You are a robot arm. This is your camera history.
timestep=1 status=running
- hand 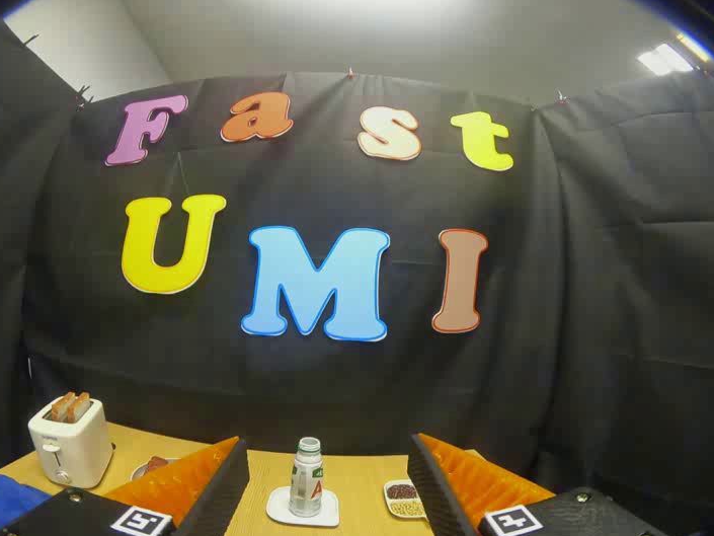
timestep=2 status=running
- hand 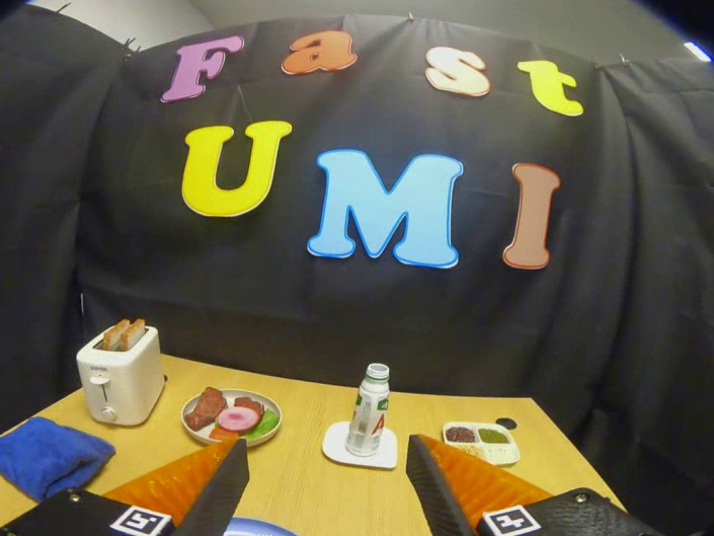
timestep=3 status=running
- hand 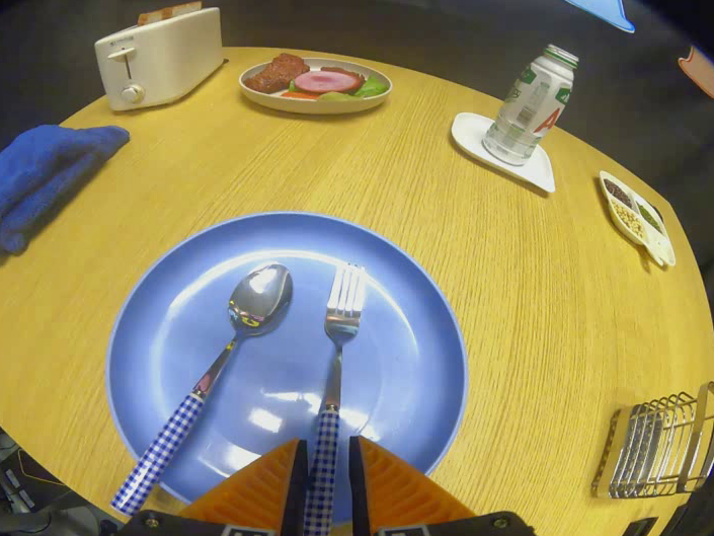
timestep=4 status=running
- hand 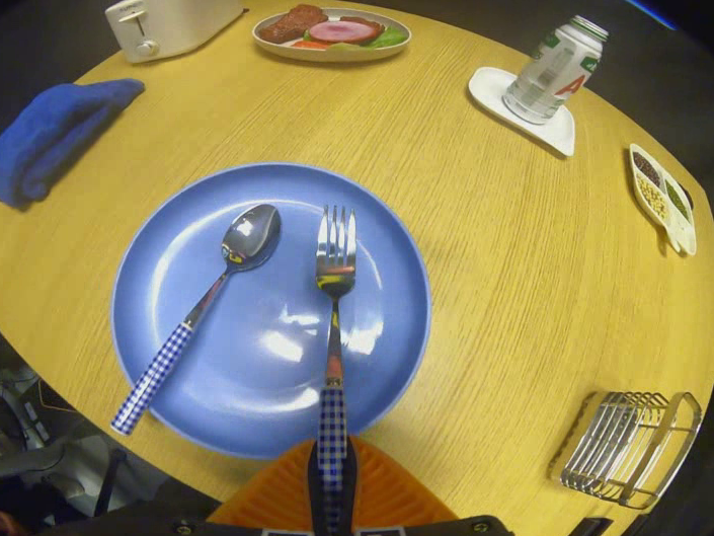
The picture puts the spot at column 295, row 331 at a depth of 8.0 inches.
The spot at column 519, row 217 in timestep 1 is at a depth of 33.4 inches.
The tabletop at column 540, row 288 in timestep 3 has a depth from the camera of 10.2 inches.
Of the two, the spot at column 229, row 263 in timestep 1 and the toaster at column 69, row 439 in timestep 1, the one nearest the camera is the toaster at column 69, row 439 in timestep 1.
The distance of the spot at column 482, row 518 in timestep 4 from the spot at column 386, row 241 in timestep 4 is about 7.5 inches.
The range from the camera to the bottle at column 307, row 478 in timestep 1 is 17.7 inches.
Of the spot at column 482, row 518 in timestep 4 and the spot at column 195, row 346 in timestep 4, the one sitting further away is the spot at column 195, row 346 in timestep 4.
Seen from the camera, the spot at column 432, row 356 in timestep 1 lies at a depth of 30.9 inches.
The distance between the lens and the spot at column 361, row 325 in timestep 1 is 30.4 inches.
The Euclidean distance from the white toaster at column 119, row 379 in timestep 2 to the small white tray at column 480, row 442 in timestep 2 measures 28.1 inches.
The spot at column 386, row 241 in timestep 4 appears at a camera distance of 8.8 inches.
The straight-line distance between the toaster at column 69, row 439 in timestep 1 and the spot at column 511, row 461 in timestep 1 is 43.3 inches.
